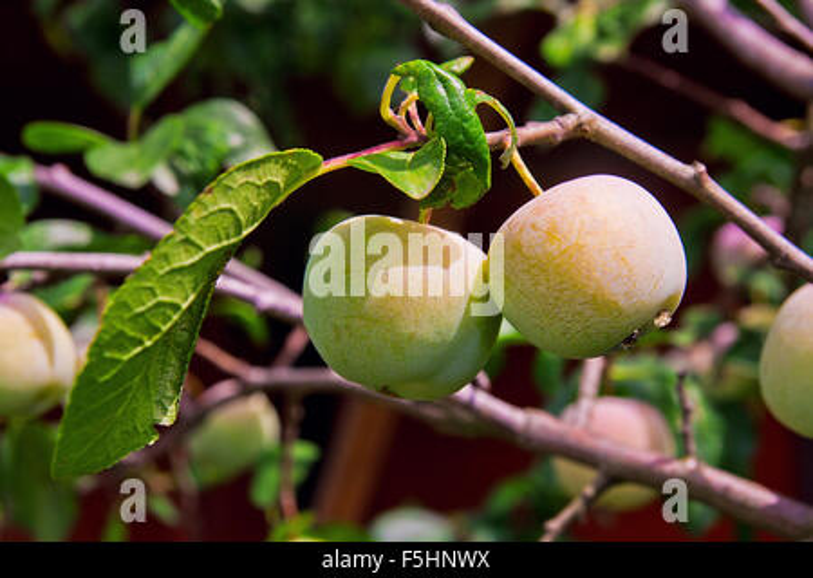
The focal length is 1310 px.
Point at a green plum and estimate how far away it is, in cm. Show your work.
Position in the image: (400, 306)
Endpoints: (311, 253), (486, 358)
Size in the image = √((486 − 311)² + (358 − 253)²) = 204 px
True size ≈ 4.2 cm
Distance = focal length × true size ÷ size in the image = 1310 × 4.2 ÷ 204 = 27.0 cm
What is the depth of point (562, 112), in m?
0.270
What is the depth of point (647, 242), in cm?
26.2
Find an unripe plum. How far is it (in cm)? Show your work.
Position in the image: (588, 266)
Endpoints: (494, 293), (680, 239)
Size in the image = √((680 − 494)² + (293 − 239)²) = 194 px
True size ≈ 3.9 cm
Distance = focal length × true size ÷ size in the image = 1310 × 3.9 ÷ 194 = 26.3 cm
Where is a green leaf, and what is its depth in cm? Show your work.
Position in the image: (165, 316)
Endpoints: (64, 475), (288, 150)
Size in the image = √((288 − 64)² + (475 − 150)²) = 395 px
True size ≈ 7.4 cm
Distance = focal length × true size ÷ size in the image = 1310 × 7.4 ÷ 395 = 24.5 cm
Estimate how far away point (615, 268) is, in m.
0.260
